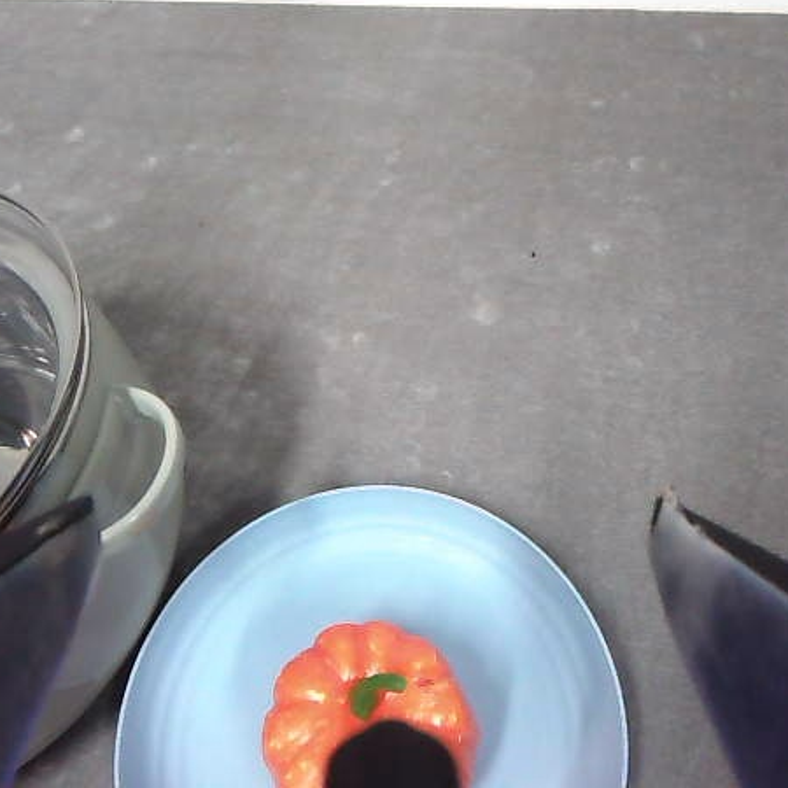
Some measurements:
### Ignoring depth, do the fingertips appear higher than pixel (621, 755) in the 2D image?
Yes.

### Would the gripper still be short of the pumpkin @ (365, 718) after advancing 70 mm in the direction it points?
Yes.

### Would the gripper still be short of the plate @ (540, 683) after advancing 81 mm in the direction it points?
Yes.

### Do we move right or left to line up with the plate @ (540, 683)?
right

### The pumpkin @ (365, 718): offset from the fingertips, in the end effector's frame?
4 mm left / 141 mm down / 97 mm forward.

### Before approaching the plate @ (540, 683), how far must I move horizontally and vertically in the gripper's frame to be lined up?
67 mm right / 169 mm down.

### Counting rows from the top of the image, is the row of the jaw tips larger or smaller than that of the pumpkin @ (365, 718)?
Smaller.

